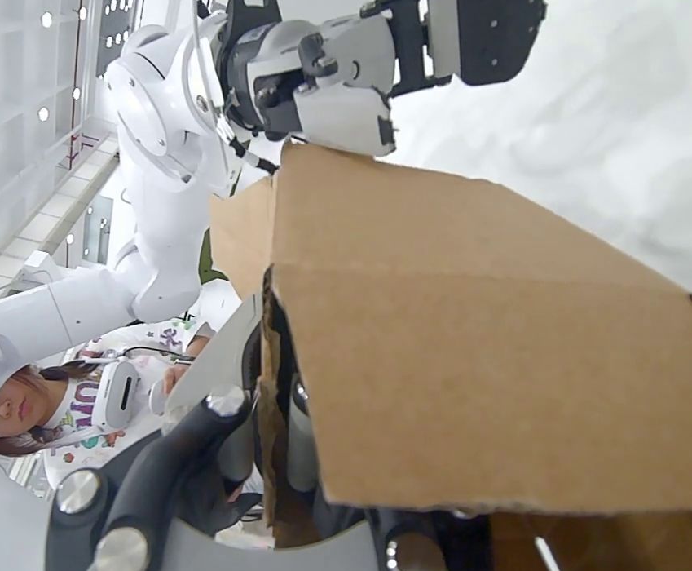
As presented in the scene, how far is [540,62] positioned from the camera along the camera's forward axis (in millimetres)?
301

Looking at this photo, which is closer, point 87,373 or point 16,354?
point 16,354

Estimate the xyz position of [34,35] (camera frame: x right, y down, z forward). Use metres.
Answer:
(-4.067, -3.327, 4.348)

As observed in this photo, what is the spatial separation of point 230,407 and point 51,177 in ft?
23.454

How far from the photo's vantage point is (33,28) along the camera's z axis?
13.989 feet

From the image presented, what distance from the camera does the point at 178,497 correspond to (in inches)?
2.47

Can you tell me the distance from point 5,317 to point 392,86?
0.463m

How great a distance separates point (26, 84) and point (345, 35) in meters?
6.583

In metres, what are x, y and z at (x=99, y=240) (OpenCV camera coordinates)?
(-3.741, -0.714, 5.372)

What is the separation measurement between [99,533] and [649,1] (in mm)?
350

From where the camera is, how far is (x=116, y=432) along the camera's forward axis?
73.0 cm

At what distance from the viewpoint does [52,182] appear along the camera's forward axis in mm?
5349

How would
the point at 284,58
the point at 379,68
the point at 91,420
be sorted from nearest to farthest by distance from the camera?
the point at 284,58, the point at 379,68, the point at 91,420

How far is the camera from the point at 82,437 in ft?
2.337

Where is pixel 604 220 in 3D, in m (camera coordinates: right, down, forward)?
(0.150, -0.038, 0.242)

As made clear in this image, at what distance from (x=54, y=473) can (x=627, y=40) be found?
3.392ft

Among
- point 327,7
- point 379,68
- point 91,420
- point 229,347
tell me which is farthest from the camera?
point 327,7

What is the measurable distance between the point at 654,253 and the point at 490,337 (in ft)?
0.671

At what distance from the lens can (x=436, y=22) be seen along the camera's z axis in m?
0.192

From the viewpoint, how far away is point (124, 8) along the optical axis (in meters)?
5.035

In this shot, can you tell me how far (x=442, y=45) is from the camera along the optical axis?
0.199 meters

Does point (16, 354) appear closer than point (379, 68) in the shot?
No

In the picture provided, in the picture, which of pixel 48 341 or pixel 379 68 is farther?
pixel 48 341
